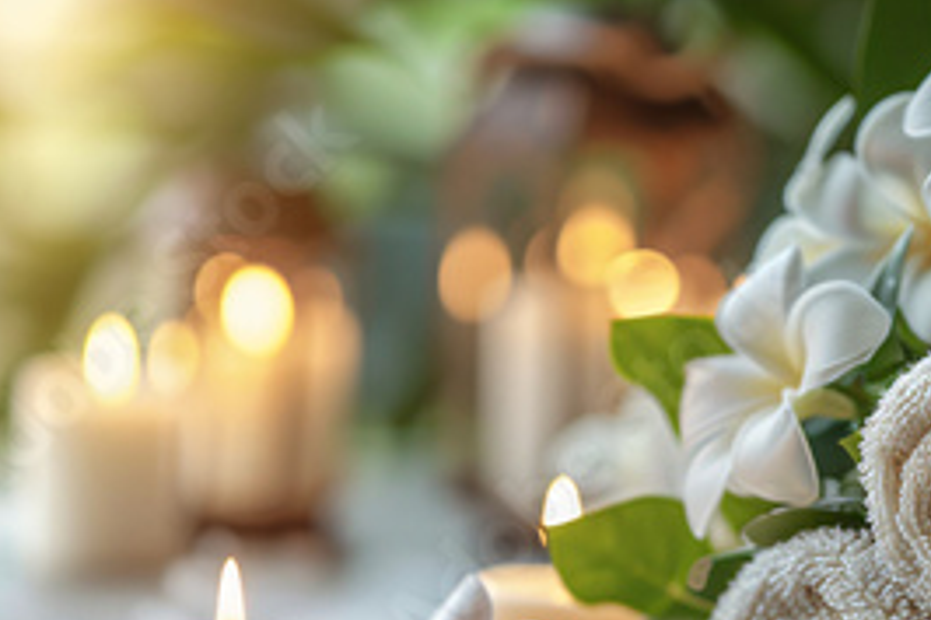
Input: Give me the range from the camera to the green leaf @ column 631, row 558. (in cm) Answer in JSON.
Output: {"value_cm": 77.4}
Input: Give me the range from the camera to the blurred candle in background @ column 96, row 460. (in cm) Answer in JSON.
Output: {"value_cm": 119.6}
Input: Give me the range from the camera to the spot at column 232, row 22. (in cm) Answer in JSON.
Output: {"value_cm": 151.4}
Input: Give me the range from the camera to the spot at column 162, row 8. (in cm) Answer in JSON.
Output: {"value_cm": 152.6}
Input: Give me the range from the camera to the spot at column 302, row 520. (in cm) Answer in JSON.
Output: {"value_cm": 130.7}
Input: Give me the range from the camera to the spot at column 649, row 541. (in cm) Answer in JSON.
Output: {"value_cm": 77.4}
